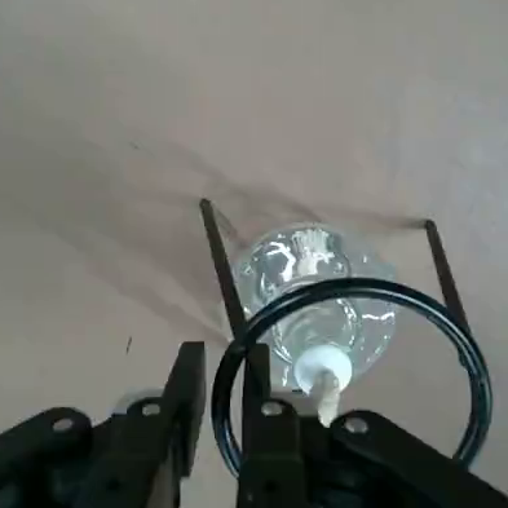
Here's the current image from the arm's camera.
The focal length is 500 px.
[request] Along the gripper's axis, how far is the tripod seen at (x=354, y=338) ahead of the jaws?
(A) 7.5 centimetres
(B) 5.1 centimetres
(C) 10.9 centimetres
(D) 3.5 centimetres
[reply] B
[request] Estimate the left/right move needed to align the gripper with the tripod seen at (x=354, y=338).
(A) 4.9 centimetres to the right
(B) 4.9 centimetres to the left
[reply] A
